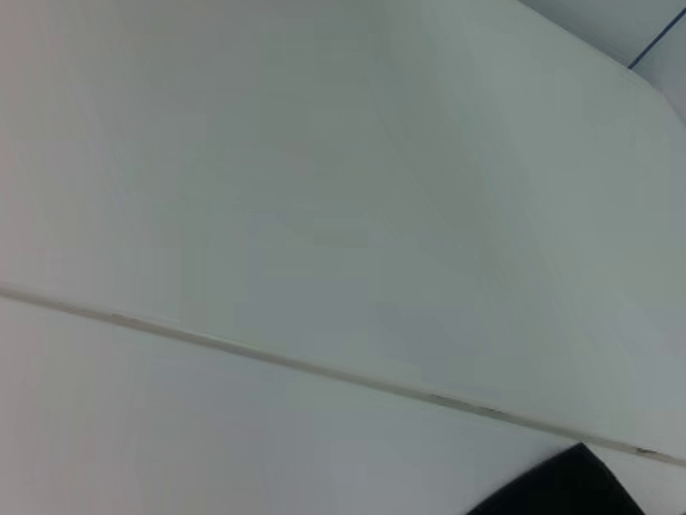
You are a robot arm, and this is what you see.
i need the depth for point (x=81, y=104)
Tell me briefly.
Seen from the camera, point (x=81, y=104) lies at a depth of 0.399 m.
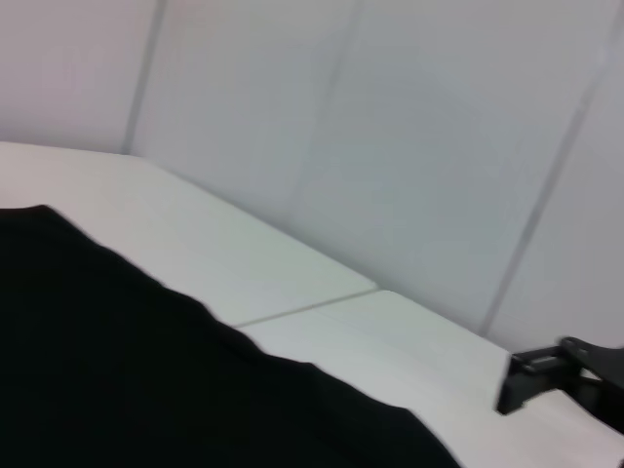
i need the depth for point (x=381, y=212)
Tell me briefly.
Seen from the camera, point (x=381, y=212) lies at a depth of 0.976 m.
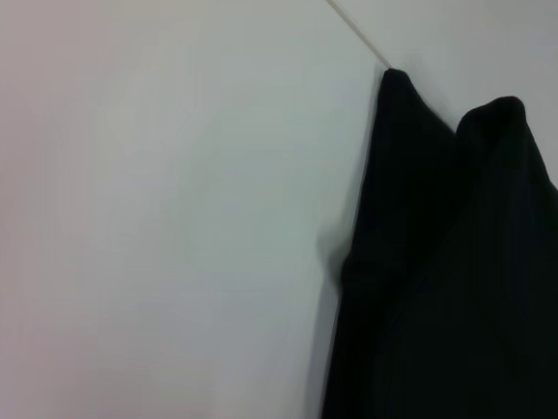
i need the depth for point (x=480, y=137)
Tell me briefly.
Seen from the camera, point (x=480, y=137) lies at a depth of 0.281 m.
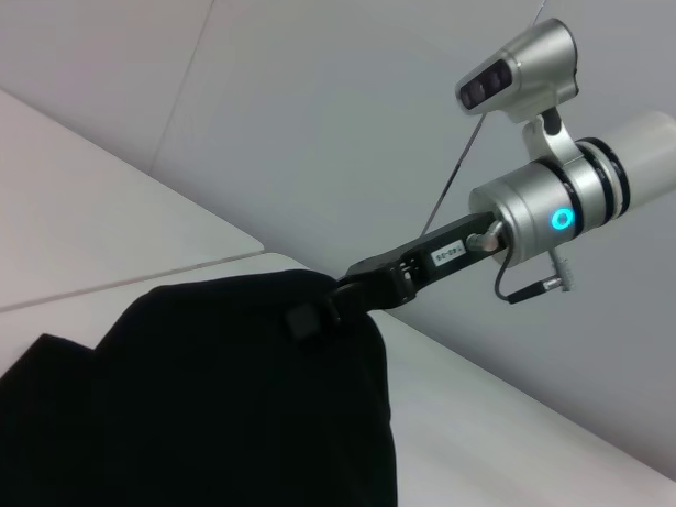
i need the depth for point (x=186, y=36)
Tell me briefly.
Seen from the camera, point (x=186, y=36) lies at a depth of 0.884 m.
